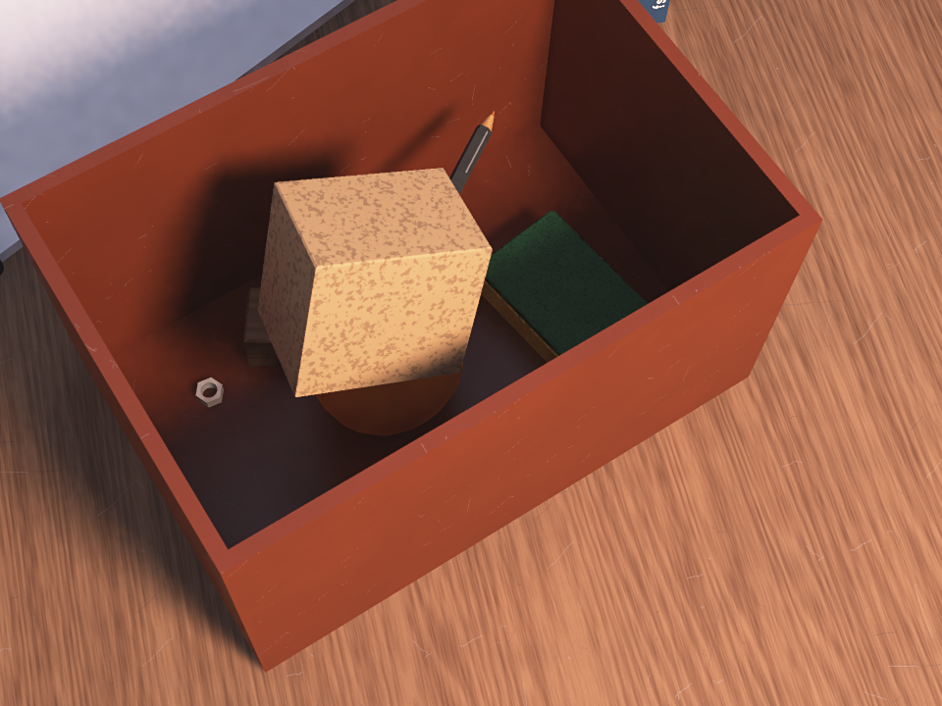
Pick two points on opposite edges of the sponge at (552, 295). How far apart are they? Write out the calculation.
Real size ≈ 6.0 cm
Edge pixels: (516, 330), (596, 253)
Size in the image = √((596 − 516)² + (330 − 253)²) = 111 px
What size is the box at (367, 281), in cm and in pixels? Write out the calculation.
Real size ≈ 10.8 cm
Edge pixels: (260, 291), (486, 272)
Size in the image = √((486 − 260)² + (291 − 272)²) = 227 px
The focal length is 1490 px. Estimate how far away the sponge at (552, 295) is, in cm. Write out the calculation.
Depth = focal length × real size ÷ size in the image = 1490 × 6.0 ÷ 111 = 80.5 cm
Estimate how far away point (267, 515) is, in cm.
76.4
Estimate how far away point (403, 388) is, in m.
0.725
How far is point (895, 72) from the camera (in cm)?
89.4
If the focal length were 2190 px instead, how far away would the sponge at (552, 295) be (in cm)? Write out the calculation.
Depth = focal length × real size ÷ size in the image = 2190 × 6.0 ÷ 111 = 118.4 cm
